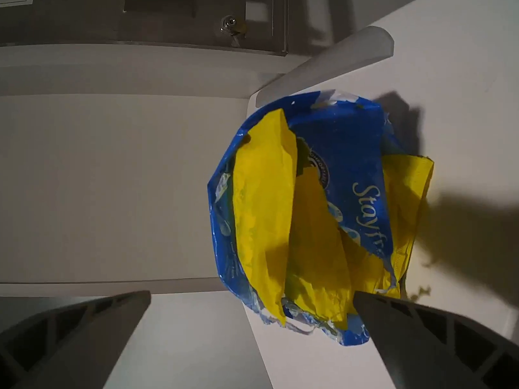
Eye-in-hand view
**Question:** Not the length, the width: how wide is the bag at [341, 141]? Use a full sentence.
**Answer:** Edge to edge, the bag at [341, 141] spans 12.7cm.

**Question:** Can you tell how far the bag at [341, 141] is from the camera? Use a full sentence.
**Answer:** The z-distance from the camera to the bag at [341, 141] is 17.6cm.

